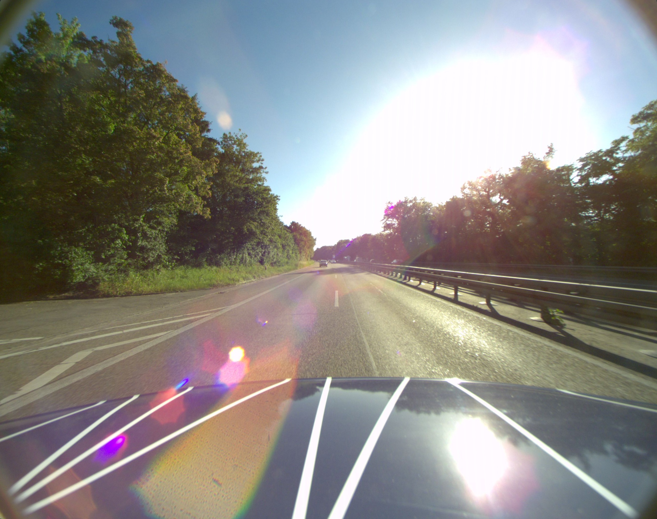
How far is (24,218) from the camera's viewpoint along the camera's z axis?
8179 mm

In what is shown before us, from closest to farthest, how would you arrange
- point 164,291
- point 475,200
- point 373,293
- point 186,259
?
1. point 373,293
2. point 164,291
3. point 186,259
4. point 475,200

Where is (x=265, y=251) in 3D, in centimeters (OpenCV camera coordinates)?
(-985, -159, 3550)

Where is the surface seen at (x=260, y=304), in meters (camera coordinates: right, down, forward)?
(-2.79, 1.70, 9.24)

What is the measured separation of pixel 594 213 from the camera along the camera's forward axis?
911 inches

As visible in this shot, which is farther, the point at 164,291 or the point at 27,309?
the point at 164,291

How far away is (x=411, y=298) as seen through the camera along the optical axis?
30.7 ft

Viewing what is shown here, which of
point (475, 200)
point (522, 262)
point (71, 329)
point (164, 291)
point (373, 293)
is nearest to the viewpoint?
point (71, 329)

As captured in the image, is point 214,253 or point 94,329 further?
point 214,253

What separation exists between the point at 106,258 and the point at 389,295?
1322 cm

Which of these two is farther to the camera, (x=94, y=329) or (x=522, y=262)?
(x=522, y=262)

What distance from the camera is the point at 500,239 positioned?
29.8 m

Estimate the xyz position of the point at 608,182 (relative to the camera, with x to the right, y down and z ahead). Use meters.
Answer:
(22.05, -6.30, 18.24)

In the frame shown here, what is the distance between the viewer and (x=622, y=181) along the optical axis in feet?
58.1

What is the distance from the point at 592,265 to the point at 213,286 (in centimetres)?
2959

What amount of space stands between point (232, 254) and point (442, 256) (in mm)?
37864

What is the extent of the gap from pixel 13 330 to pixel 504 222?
36.4 metres

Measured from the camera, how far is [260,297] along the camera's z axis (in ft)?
36.0

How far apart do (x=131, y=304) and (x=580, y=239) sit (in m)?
32.2

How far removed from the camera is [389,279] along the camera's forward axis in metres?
17.4

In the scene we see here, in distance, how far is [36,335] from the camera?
19.0 ft

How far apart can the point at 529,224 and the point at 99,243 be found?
34047 millimetres

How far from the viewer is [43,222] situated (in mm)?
8481
